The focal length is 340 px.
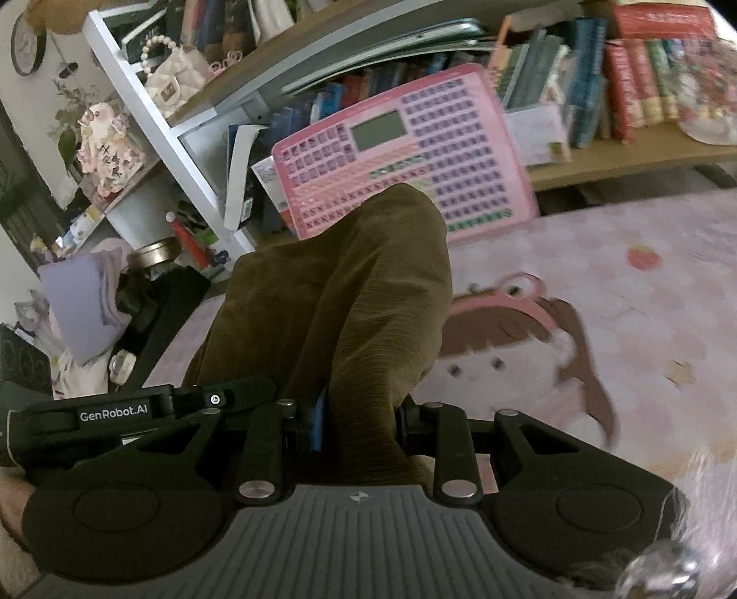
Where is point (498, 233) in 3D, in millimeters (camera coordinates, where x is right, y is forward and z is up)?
(175, 390, 89)

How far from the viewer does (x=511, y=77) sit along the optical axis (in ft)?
1.124

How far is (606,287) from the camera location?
0.256 m

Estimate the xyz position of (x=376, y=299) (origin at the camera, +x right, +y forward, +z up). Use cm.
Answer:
(0.8, 14.1, 0.3)

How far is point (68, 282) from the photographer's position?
1.734 ft

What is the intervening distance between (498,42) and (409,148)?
201 millimetres

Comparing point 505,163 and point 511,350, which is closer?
point 511,350

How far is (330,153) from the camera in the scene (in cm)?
43.3

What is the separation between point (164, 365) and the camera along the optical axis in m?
0.563

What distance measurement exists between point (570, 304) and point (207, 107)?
0.601 m

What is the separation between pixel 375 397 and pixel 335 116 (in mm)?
422

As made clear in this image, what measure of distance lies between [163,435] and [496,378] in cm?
24.7

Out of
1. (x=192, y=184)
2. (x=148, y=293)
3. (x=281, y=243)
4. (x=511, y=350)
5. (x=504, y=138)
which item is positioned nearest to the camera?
(x=511, y=350)

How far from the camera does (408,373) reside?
0.384 ft

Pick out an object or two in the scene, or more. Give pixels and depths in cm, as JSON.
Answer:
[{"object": "cartoon girl", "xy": [506, 350], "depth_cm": 27.0}]

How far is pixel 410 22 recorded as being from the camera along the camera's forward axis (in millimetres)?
383

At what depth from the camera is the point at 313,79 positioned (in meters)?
0.387

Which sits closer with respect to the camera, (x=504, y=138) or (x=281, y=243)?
(x=504, y=138)
